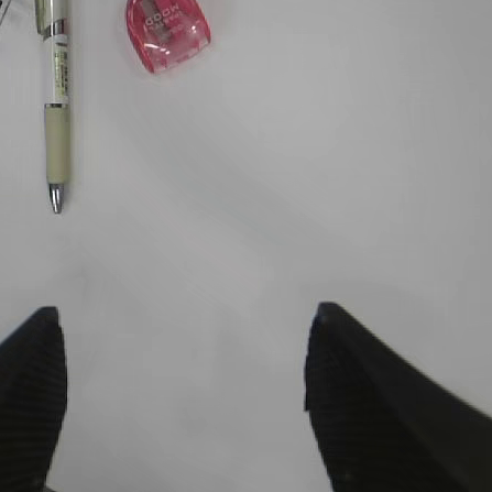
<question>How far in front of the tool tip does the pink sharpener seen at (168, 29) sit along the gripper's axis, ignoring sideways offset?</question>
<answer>about 176 mm</answer>
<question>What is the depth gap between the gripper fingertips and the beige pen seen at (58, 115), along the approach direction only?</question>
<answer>about 167 mm</answer>
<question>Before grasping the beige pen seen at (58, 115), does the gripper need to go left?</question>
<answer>yes</answer>
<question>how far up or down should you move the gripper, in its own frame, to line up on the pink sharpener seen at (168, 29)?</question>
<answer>43 mm up</answer>
